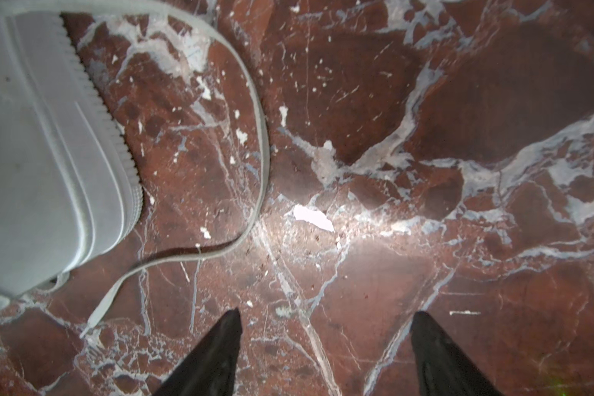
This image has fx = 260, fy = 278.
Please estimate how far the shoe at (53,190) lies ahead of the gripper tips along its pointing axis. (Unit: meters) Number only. 0.048
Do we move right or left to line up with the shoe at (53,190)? left
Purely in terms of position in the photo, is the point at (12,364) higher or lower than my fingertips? lower
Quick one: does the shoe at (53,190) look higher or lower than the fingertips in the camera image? higher
